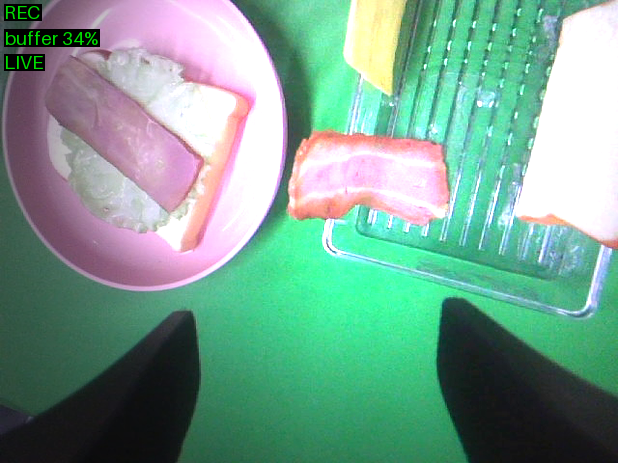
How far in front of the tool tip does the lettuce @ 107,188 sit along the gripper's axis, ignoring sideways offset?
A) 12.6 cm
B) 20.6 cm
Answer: B)
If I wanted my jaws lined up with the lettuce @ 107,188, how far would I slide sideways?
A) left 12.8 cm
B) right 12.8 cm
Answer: A)
